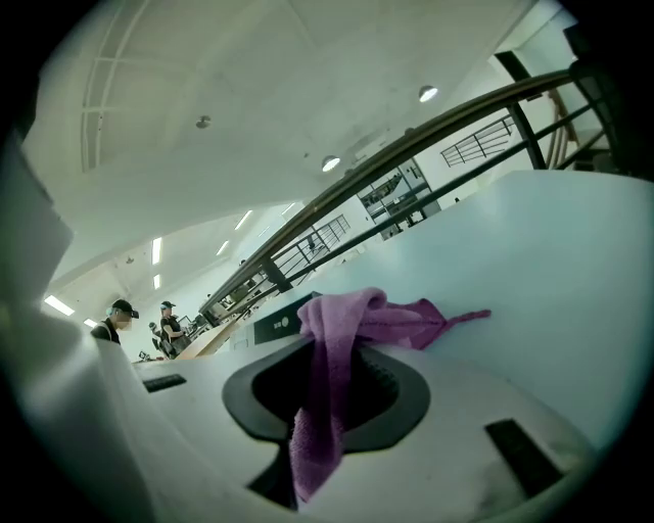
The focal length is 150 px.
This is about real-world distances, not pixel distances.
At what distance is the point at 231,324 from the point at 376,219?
682.1cm

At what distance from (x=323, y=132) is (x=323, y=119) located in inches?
16.21

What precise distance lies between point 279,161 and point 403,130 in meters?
4.33

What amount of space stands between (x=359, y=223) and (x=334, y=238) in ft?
6.31

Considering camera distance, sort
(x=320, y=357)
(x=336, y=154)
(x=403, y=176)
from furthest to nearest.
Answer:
(x=403, y=176) → (x=336, y=154) → (x=320, y=357)

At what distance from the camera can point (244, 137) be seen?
7.184 ft

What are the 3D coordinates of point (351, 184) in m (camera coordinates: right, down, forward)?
(0.082, -0.272, 0.530)

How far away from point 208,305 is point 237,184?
7.272 feet

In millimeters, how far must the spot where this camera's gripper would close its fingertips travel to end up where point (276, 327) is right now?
63

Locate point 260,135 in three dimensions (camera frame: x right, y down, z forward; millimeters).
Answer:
(-1308, -2366, 2354)

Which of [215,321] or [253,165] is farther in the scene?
[253,165]

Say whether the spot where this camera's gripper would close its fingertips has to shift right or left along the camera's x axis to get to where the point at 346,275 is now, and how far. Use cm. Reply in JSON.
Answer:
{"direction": "right", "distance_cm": 6.0}

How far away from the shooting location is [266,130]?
2331mm

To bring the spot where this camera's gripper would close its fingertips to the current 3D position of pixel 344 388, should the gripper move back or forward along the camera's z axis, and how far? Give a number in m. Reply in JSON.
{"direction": "back", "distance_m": 0.023}

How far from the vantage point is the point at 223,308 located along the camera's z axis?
5.319 feet

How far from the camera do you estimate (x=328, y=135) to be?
3344 mm

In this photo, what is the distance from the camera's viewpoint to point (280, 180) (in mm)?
3504

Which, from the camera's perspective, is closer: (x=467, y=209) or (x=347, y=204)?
(x=467, y=209)

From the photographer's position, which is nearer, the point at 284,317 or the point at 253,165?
the point at 284,317

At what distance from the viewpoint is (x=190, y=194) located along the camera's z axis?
171.1cm

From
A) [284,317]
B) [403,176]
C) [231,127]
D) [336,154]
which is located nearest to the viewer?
[284,317]

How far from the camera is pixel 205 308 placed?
1.40 metres

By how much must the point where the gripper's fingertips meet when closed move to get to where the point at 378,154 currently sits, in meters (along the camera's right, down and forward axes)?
(0.180, -0.412, 0.354)

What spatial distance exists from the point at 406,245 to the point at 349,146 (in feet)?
17.35

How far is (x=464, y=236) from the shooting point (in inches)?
9.43

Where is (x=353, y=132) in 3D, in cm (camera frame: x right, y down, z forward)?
(69.6, -358.4, 363.3)

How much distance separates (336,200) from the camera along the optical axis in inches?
22.71
